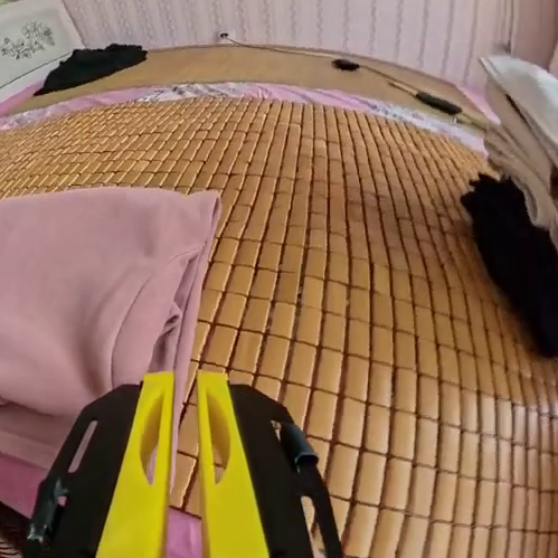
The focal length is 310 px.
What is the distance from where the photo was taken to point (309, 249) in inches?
15.84

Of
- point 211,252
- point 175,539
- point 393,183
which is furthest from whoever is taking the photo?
point 393,183

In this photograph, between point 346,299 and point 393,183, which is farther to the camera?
point 393,183

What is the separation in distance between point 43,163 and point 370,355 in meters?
0.749

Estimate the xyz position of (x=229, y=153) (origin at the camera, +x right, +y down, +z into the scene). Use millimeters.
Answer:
(-79, -235, 581)

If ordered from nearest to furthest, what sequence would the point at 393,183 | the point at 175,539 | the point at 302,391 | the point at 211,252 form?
the point at 175,539 < the point at 302,391 < the point at 211,252 < the point at 393,183

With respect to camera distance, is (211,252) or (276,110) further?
(276,110)

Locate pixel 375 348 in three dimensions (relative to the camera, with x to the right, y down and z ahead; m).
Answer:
(0.101, 0.065, 0.320)

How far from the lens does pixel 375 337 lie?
1.079ft

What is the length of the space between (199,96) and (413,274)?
0.779m

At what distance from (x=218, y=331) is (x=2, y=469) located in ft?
0.868

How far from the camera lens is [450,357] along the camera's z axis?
32.8cm

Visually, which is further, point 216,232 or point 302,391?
point 216,232

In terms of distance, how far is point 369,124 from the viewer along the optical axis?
77.1cm

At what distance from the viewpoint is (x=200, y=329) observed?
1.007 feet

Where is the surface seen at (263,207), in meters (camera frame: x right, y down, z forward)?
(-0.019, -0.103, 0.463)

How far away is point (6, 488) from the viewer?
169 mm

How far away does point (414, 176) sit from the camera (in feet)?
1.988

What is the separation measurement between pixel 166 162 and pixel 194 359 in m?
0.418

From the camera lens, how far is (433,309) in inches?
14.61

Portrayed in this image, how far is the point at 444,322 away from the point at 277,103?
2.294 feet

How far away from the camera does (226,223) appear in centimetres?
43.4

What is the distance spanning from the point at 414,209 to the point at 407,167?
0.162m
